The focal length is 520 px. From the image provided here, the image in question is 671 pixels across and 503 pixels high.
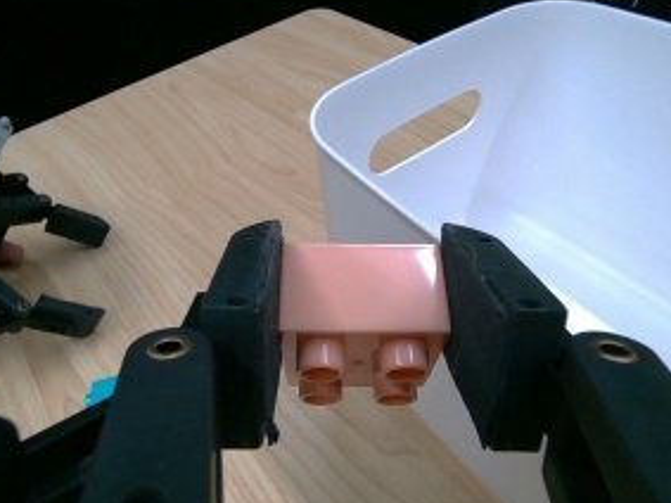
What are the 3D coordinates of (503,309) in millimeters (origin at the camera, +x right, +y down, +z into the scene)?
(25, 9, 78)

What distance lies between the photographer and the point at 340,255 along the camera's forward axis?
10.8 centimetres

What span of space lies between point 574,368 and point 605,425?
0.036ft

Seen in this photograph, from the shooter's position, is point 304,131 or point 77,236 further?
point 304,131

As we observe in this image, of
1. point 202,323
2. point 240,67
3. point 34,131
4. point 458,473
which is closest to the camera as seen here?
point 202,323

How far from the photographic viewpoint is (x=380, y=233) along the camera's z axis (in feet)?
0.627

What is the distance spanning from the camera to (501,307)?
78 mm

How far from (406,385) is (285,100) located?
1.440 feet

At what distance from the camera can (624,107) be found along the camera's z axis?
0.276m

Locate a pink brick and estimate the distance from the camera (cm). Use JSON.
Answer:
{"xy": [361, 293], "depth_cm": 10.2}

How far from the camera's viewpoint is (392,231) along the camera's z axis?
18.1 centimetres

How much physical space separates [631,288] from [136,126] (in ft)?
1.421

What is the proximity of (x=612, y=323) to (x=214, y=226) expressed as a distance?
0.893ft

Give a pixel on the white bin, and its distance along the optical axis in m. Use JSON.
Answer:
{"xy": [636, 153], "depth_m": 0.282}

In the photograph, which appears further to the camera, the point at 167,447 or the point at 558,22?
the point at 558,22

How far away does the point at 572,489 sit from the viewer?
7.0 centimetres

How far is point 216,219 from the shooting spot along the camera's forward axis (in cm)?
39.2

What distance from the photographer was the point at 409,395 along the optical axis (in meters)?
0.104

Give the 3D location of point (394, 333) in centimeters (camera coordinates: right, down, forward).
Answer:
(1.1, 1.6, 9.9)
